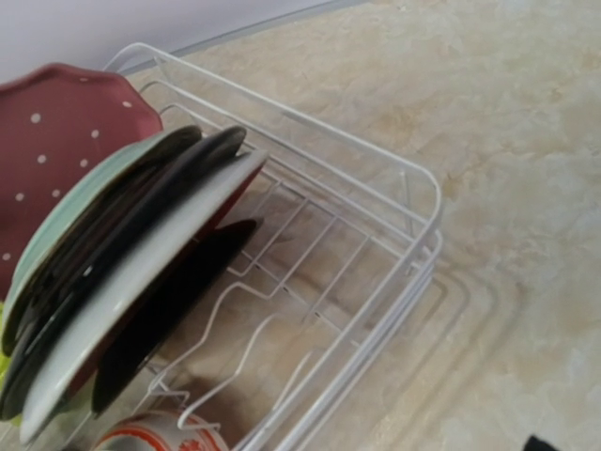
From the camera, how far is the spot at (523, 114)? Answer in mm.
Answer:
343mm.
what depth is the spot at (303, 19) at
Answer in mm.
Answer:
493mm.
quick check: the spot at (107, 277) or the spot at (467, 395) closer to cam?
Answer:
The spot at (107, 277).
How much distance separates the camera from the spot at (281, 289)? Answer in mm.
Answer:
353mm.
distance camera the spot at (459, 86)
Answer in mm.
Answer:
376mm.
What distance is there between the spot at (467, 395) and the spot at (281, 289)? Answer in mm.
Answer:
151mm.
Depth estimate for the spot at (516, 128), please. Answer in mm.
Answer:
340mm.
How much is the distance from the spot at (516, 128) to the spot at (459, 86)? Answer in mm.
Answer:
63mm.
